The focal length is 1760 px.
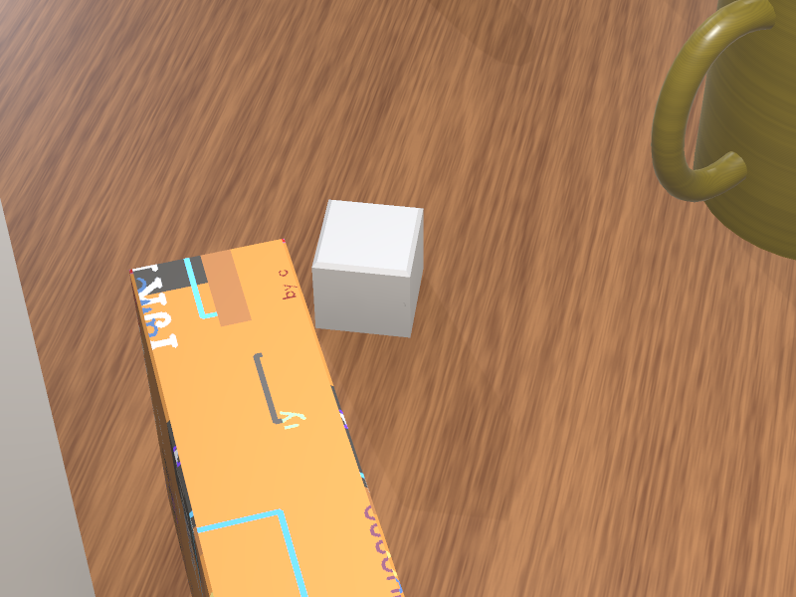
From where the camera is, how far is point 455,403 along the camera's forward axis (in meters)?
0.524

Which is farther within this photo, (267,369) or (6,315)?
(267,369)

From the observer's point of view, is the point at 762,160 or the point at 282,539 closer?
the point at 282,539

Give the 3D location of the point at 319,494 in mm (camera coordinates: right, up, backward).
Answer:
(-17, -43, -384)

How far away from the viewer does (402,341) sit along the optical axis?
541mm

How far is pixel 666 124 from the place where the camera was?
0.513m

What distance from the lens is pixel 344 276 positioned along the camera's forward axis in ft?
1.720

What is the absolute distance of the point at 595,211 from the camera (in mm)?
579

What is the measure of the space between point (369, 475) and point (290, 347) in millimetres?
102

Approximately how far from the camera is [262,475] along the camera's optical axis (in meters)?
0.388

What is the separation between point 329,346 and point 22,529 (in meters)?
0.177

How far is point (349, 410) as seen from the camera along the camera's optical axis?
1.714 ft

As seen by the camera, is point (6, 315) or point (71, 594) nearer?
point (6, 315)

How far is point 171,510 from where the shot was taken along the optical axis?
0.496 m

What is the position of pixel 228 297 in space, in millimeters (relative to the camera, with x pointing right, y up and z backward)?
(-41, 0, -425)

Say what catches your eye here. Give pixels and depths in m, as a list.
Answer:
- block (368,268): 0.522 m

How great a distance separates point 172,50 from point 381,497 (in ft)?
0.705
